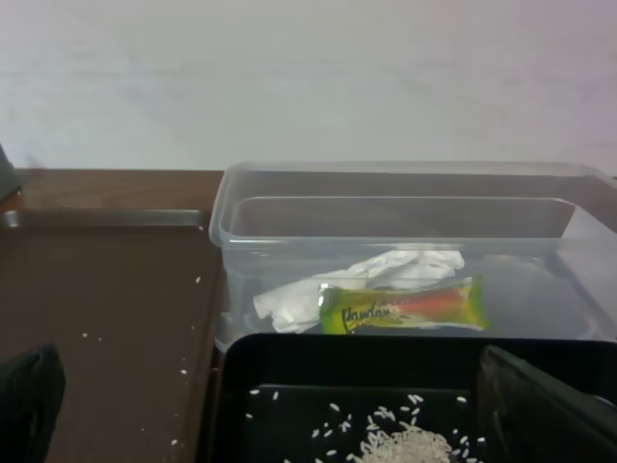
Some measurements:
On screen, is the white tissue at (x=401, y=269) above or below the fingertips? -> above
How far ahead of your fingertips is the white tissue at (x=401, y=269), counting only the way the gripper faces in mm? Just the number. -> 177
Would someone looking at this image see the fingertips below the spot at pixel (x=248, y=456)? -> no
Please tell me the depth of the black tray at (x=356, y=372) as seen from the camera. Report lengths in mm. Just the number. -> 285
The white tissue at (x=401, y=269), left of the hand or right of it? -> right
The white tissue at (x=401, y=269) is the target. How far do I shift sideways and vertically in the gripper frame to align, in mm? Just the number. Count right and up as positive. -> (94, -72)
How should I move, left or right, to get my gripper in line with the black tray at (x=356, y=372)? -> right
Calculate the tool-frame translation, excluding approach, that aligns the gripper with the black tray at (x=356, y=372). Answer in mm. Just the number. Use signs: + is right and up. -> (64, -136)
